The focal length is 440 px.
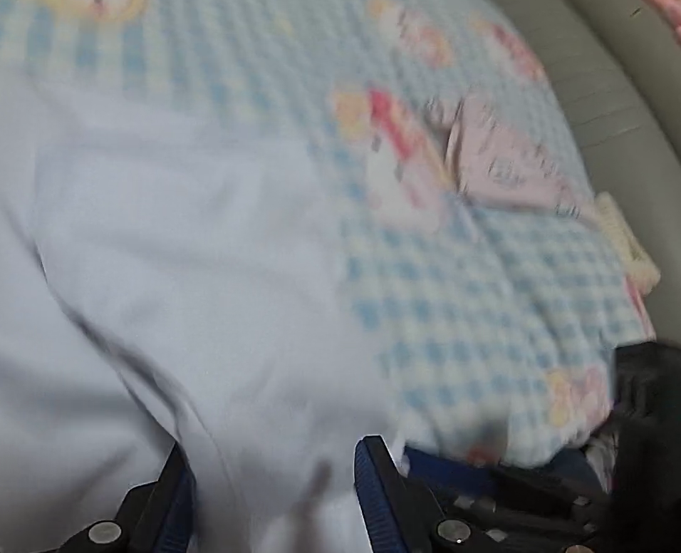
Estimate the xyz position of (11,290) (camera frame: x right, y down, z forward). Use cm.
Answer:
(-10.7, 0.1, 11.4)

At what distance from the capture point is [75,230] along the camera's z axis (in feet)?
0.438

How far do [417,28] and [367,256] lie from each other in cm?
49.9

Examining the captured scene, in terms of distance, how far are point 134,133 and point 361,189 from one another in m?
0.158

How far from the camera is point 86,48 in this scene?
0.183m

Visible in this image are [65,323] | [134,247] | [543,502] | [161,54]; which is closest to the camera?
[65,323]

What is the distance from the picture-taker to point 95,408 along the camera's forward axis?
11.6 centimetres

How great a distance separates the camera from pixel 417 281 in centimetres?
30.0

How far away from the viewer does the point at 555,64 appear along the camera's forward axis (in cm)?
81.6

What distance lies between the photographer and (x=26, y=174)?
136 millimetres

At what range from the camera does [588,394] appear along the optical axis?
402 mm

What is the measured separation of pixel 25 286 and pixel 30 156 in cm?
6.0

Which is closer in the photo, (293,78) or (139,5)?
(139,5)

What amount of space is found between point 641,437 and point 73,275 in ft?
0.739

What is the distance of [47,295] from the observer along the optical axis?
123 millimetres

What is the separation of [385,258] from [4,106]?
0.237 metres

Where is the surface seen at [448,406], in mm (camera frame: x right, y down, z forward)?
(71, 81, 266)

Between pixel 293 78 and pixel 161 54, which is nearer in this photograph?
pixel 161 54

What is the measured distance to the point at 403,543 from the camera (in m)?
0.074

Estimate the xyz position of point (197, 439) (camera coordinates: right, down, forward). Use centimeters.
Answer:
(-4.0, 4.5, 11.2)

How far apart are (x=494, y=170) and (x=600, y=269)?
16.9cm

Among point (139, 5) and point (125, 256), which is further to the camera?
point (139, 5)

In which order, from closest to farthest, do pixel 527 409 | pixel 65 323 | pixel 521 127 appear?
1. pixel 65 323
2. pixel 527 409
3. pixel 521 127
